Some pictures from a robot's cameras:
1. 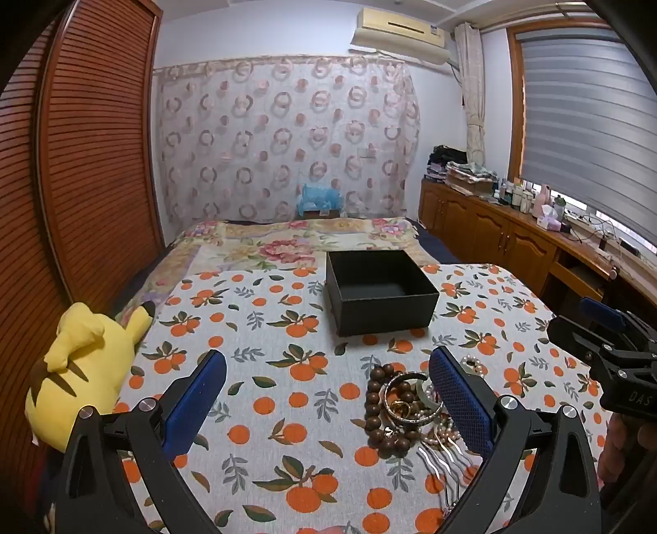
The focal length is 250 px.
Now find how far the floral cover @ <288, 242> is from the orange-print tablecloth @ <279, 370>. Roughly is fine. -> 108 centimeters
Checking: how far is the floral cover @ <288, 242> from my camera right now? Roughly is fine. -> 129 centimeters
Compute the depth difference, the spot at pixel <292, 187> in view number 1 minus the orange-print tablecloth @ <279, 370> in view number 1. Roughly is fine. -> 181 centimeters
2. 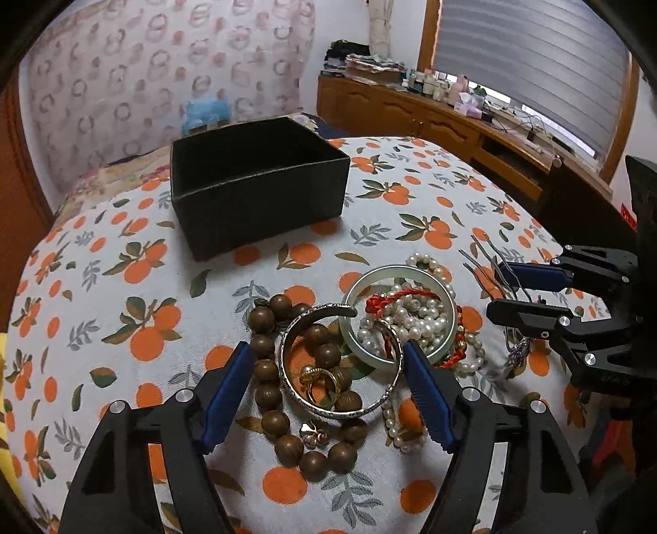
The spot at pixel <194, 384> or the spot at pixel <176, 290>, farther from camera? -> the spot at pixel <176, 290>
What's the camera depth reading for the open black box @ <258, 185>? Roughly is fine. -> 15 centimeters
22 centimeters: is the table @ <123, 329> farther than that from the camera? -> no
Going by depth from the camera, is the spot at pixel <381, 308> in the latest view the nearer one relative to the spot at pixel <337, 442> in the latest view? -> no
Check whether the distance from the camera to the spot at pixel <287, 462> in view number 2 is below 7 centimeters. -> no
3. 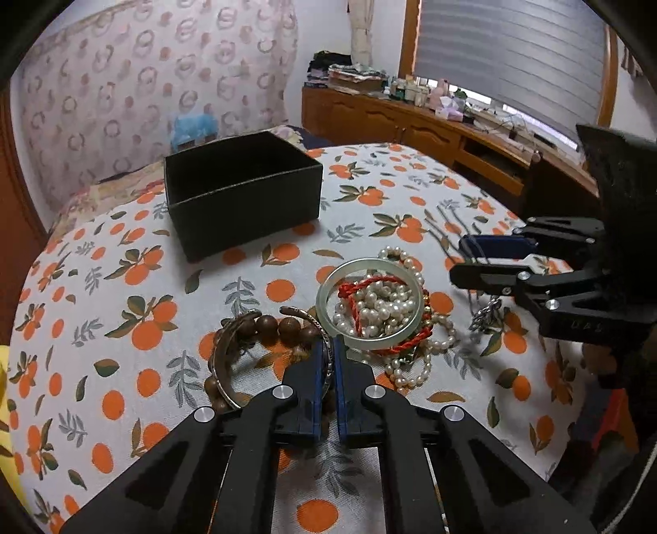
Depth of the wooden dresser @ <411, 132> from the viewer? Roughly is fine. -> 123 centimeters
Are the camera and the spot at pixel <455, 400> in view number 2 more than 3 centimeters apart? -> yes
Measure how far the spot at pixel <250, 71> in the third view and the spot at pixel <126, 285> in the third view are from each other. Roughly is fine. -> 211 centimeters
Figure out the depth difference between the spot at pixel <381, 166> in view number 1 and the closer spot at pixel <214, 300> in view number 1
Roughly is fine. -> 169 centimeters
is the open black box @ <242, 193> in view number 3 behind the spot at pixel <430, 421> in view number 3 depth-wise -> yes
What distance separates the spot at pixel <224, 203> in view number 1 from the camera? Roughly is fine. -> 201 centimeters
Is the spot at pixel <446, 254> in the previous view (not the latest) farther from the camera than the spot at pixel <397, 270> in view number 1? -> no
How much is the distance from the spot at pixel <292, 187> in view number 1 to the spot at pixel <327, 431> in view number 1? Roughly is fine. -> 211 centimeters
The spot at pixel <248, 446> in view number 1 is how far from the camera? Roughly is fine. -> 18 centimeters
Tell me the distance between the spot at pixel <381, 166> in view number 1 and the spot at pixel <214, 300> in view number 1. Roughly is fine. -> 209 centimeters
